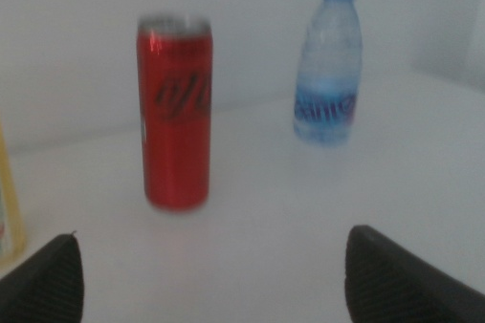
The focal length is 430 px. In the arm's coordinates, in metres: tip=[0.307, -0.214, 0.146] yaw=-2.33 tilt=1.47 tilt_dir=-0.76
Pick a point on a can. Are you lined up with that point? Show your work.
Can: at (176, 113)
Spot straight below the gripper: below the image
Error right in the image ≈ -0.019 m
Error up in the image ≈ 0.204 m
Image right, in the arm's axes = (cos(yaw), sin(yaw)) = (cos(-2.33), sin(-2.33)) = (-0.688, -0.725)
Image up, in the arm's axes = (-sin(yaw), cos(yaw)) = (0.725, -0.688)
Move = error right × image right + error up × image up = -0.019 × (-0.688, -0.725) + 0.204 × (0.725, -0.688) = (0.161, -0.127) m
New position = tip + move = (0.307, -0.214) + (0.161, -0.127) = (0.468, -0.341) m
Distance to move = √(0.161² + (-0.127)²) = 0.205 m
Lined up (within 0.02 m)? 0.205 ≥ 0.02, so no
